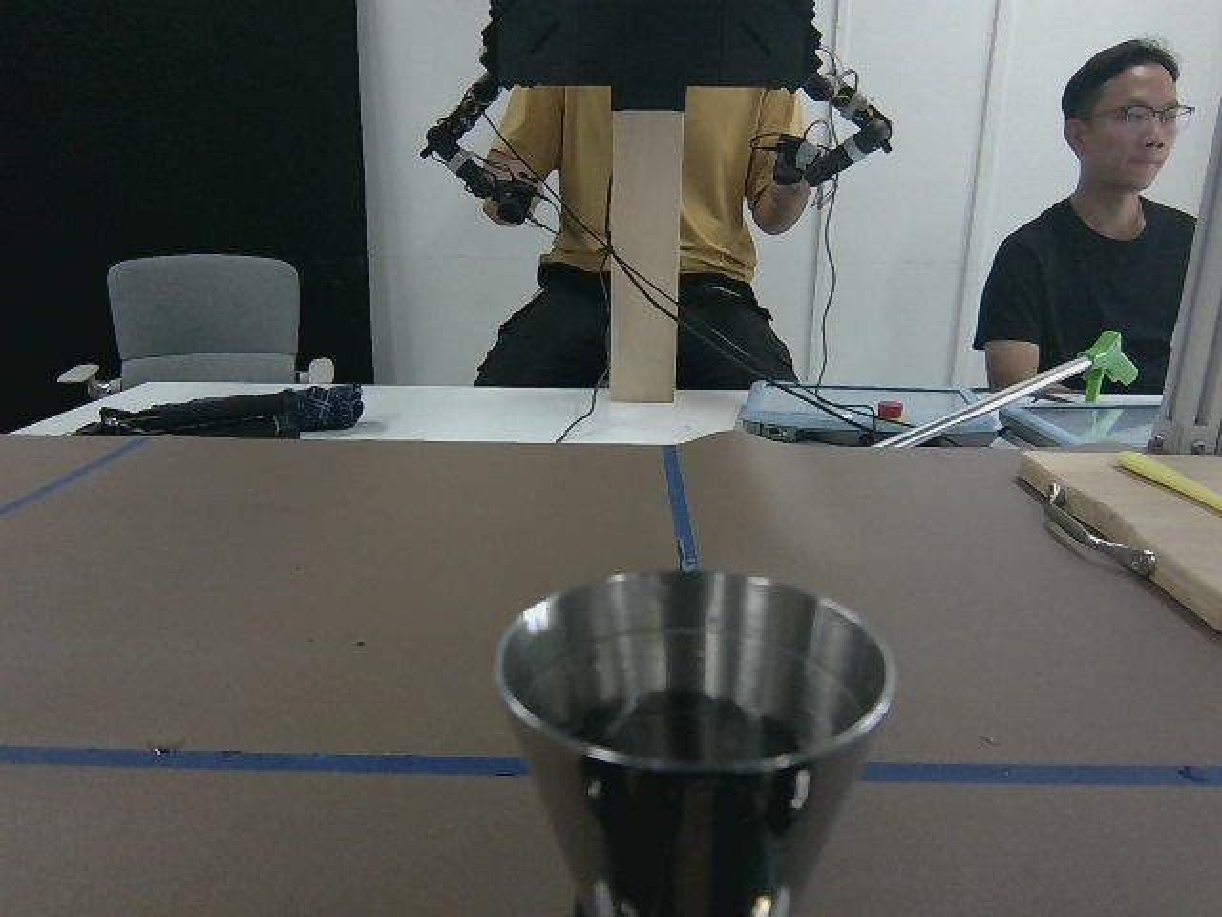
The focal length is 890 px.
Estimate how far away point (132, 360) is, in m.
2.188
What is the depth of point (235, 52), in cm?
219.3
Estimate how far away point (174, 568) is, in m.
0.452
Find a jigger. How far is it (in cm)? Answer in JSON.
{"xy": [697, 711], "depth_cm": 23.0}
